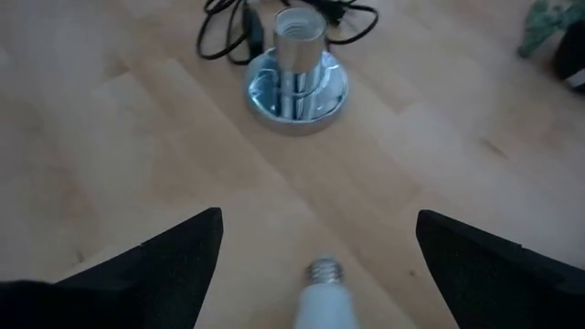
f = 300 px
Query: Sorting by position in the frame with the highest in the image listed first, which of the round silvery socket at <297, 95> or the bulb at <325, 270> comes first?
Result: The round silvery socket
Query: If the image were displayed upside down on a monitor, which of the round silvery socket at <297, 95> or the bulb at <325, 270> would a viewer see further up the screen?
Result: The bulb
